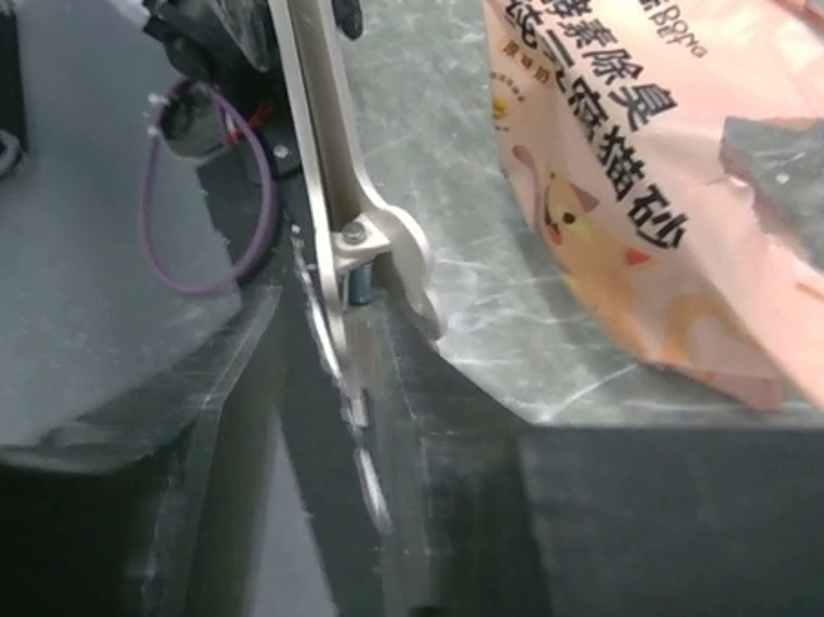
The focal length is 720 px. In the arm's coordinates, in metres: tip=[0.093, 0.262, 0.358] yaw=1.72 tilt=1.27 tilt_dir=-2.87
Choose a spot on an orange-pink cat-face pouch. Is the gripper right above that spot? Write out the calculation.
Orange-pink cat-face pouch: at (652, 28)
Going straight down, the gripper lands at: (550, 430)
Offset right in the picture ≈ 0.084 m
Offset up in the picture ≈ 0.161 m
Picture right, in the arm's axes = (cos(yaw), sin(yaw)) = (cos(1.72), sin(1.72)) = (-0.149, 0.989)
Picture up, in the arm's axes = (-sin(yaw), cos(yaw)) = (-0.989, -0.149)
Move = offset right × picture right + offset up × picture up = 0.084 × (-0.149, 0.989) + 0.161 × (-0.989, -0.149) = (-0.172, 0.059) m
Goal = tip + move = (0.093, 0.262) + (-0.172, 0.059) = (-0.079, 0.321) m
Distance to move = √((-0.172)² + 0.059²) = 0.182 m
Lined up (within 0.02 m)? 0.182 ≥ 0.02, so no
